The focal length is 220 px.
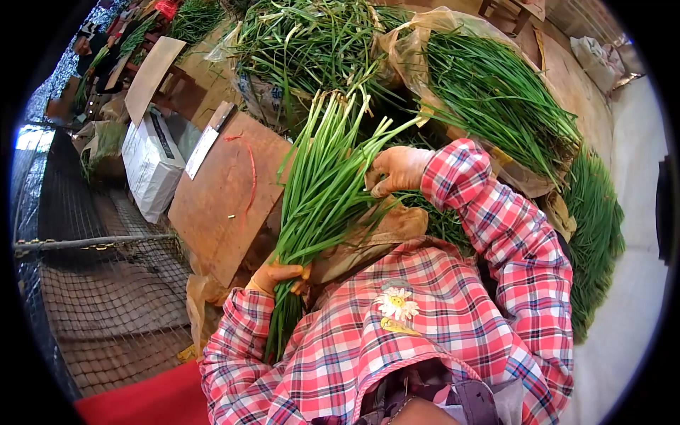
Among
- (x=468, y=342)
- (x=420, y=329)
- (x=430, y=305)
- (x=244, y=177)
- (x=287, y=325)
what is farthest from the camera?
(x=244, y=177)

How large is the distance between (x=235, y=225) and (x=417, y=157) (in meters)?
0.481

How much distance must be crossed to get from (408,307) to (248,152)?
1.678 ft

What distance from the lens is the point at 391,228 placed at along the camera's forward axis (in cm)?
41.4

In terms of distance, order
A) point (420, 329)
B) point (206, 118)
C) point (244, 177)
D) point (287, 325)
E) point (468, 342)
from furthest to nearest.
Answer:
point (206, 118), point (244, 177), point (287, 325), point (420, 329), point (468, 342)

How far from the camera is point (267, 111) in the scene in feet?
1.944

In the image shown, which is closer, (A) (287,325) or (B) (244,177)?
(A) (287,325)

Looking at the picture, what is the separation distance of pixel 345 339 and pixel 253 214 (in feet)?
1.337

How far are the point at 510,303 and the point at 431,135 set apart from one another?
1.892ft

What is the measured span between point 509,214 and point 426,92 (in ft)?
1.277

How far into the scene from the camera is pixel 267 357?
0.951 ft

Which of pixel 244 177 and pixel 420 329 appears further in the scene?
pixel 244 177

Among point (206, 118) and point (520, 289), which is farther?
point (206, 118)

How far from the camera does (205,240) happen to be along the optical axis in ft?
1.819

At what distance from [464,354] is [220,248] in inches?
23.94

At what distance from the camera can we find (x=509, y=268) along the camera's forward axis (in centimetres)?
20.0

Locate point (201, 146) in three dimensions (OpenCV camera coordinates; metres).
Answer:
(-0.434, -0.201, 0.546)

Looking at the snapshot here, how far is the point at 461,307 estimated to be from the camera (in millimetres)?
219

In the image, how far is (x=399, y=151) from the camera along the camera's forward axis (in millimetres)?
278

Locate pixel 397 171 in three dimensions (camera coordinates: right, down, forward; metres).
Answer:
(0.072, -0.052, 0.275)

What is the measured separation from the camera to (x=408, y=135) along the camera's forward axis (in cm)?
63.5

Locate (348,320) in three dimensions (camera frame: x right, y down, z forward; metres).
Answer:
(0.007, 0.129, 0.235)

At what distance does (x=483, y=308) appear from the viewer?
185mm
